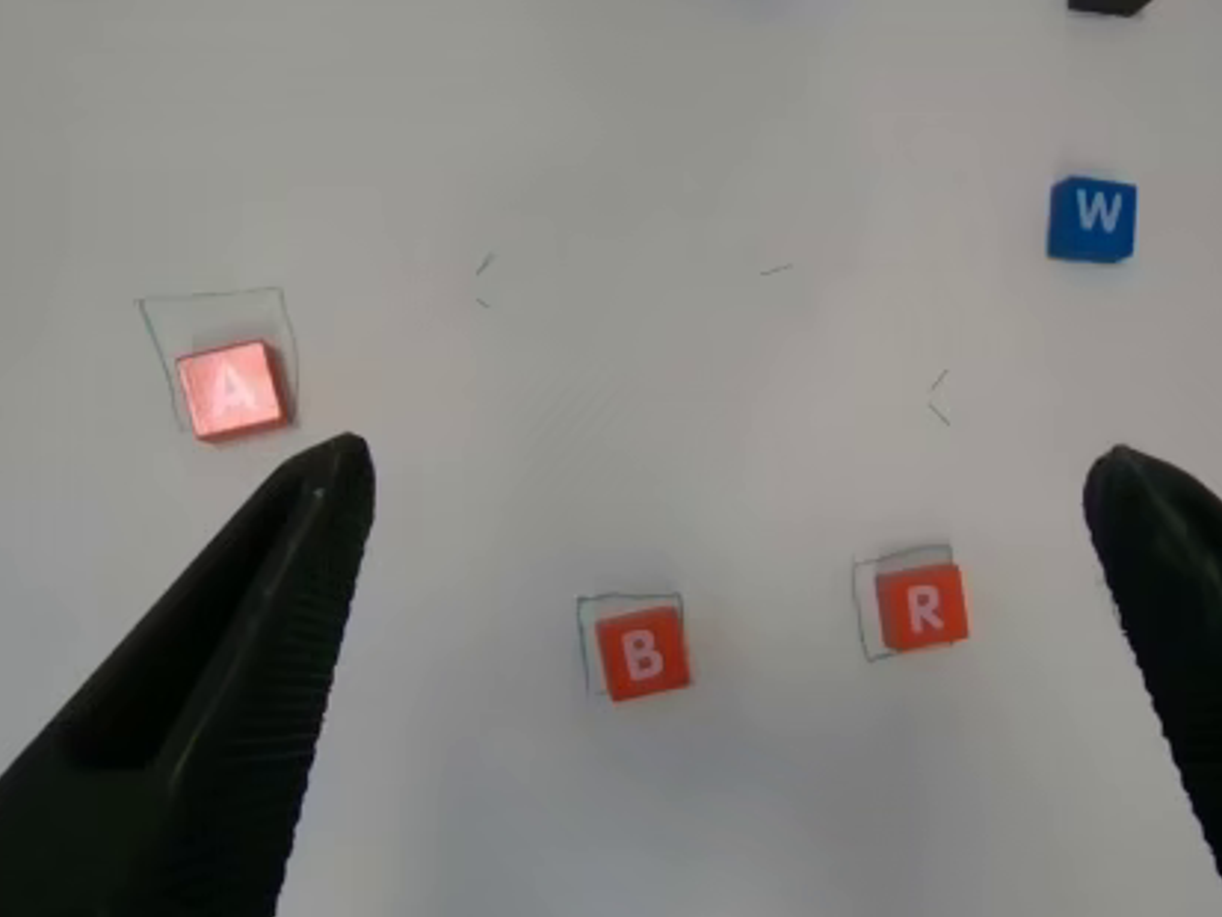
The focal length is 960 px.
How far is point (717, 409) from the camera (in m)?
0.37
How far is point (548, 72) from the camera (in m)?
0.36
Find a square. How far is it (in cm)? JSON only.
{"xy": [229, 377], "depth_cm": 33.0}
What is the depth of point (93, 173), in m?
0.34
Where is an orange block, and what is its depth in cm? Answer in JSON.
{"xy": [643, 640], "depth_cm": 35.2}
